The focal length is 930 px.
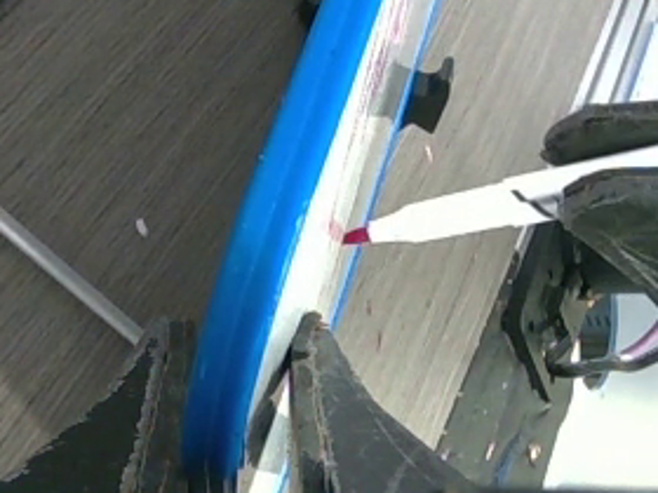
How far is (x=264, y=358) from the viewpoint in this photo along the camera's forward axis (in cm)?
11.1

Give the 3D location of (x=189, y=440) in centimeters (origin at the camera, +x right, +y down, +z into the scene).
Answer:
(-1.7, 2.3, 10.8)

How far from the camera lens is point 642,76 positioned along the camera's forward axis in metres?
0.715

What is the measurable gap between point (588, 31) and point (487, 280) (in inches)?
9.32

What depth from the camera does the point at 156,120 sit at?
270 millimetres

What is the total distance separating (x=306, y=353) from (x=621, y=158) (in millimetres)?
86

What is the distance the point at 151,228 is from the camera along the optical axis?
0.267 metres

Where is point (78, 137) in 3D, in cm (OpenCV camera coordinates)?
(-6.8, -2.9, 24.4)

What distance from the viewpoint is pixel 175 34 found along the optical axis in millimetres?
278

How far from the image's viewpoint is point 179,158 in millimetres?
278

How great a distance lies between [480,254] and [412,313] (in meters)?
0.076

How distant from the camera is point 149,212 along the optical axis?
266mm

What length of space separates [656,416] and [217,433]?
2.179 feet

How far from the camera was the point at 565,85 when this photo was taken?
575mm

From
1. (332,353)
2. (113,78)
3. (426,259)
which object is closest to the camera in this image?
(332,353)

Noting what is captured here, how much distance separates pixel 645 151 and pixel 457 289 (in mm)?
261

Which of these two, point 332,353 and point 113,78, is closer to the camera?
point 332,353

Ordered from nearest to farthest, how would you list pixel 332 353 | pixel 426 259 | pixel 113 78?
1. pixel 332 353
2. pixel 113 78
3. pixel 426 259

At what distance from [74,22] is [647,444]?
0.572 metres

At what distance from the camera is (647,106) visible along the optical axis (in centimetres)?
18.4

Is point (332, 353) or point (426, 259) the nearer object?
point (332, 353)

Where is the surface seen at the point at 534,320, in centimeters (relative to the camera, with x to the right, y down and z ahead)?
(10.6, 3.8, 49.2)
